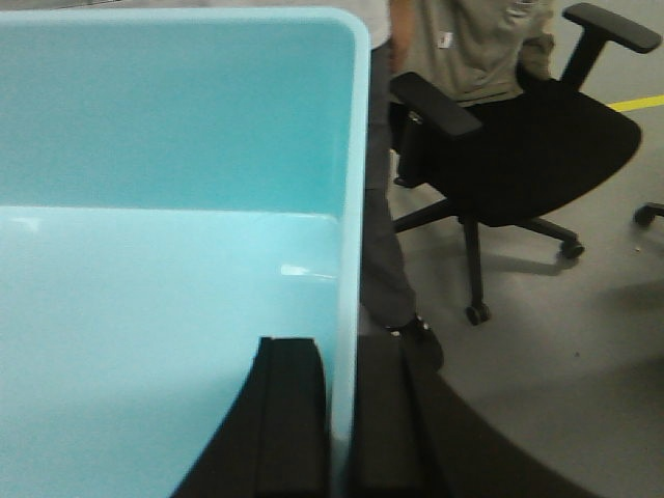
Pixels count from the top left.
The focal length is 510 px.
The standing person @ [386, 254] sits 39.7 inches from the camera.
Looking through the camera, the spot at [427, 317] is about 54.4 inches away.
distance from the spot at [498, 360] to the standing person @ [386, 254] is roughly 20.5 inches
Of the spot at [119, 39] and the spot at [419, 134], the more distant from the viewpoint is the spot at [419, 134].
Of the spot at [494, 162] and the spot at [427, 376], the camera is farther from the spot at [494, 162].
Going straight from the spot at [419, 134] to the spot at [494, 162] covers 10.0 inches.
